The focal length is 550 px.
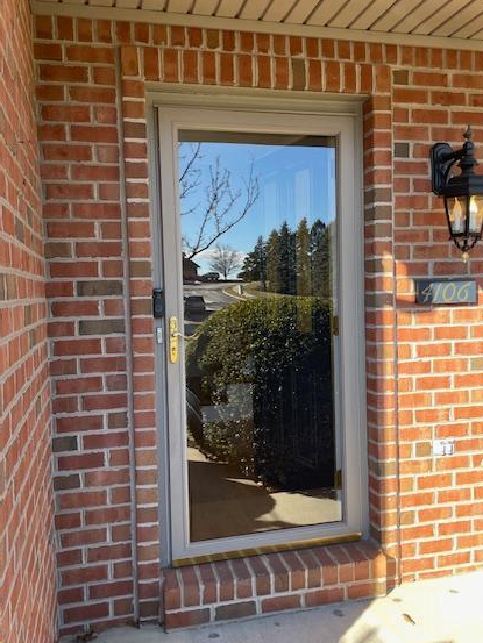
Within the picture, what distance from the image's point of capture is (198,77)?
2302 mm

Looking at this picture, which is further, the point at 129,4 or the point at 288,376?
the point at 288,376

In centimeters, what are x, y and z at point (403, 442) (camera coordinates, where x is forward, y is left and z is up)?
(261, -76, -57)

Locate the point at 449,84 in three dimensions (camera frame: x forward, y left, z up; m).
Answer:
(2.60, -0.98, 1.12)

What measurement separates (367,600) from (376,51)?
2495mm

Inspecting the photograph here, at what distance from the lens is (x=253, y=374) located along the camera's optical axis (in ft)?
8.65

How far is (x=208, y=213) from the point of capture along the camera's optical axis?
98.5 inches

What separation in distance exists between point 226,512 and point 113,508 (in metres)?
0.55

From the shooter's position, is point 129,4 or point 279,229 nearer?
point 129,4

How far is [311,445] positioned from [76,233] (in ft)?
4.90

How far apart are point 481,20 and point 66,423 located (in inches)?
97.0

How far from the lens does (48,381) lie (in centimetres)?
220

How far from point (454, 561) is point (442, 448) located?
56 centimetres

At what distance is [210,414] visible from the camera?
8.41 ft

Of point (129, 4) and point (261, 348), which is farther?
point (261, 348)

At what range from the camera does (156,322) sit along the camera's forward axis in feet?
7.92

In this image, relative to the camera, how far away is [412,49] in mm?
2532

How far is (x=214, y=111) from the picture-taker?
2442 millimetres

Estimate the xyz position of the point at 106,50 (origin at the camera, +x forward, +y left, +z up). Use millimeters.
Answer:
(2220, 548, 1100)

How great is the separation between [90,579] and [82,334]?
40.3 inches

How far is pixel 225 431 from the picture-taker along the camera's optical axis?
2601 mm
